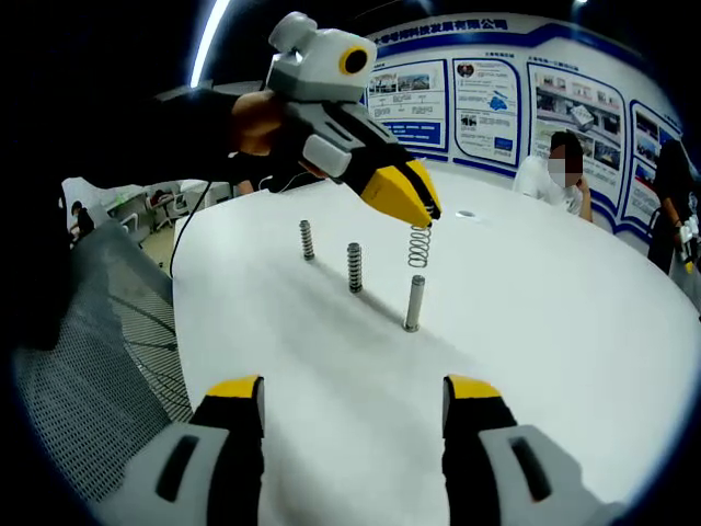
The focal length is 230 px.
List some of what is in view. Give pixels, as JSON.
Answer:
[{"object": "spring", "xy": [418, 244]}, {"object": "mesh chair", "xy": [99, 330]}]

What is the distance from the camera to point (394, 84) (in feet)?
6.58

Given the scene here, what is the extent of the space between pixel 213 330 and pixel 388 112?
291.1 centimetres

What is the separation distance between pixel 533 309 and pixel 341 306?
23.9 centimetres

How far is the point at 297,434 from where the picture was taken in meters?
0.13

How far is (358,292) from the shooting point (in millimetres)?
268

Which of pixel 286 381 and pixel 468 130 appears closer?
pixel 286 381

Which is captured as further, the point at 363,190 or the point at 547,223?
the point at 547,223

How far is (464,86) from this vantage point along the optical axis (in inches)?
57.36

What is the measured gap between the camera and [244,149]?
0.18 metres

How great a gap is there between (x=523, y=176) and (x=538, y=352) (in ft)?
3.64

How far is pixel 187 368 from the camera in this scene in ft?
0.55

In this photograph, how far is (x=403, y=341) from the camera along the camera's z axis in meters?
0.20

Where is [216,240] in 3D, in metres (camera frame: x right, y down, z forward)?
(-0.288, -0.062, 0.418)

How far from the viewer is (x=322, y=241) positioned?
385 mm

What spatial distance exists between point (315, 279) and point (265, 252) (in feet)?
0.41

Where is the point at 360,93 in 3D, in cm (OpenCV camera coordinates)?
(0.5, -15.1, 15.5)

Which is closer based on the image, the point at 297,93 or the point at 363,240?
the point at 297,93
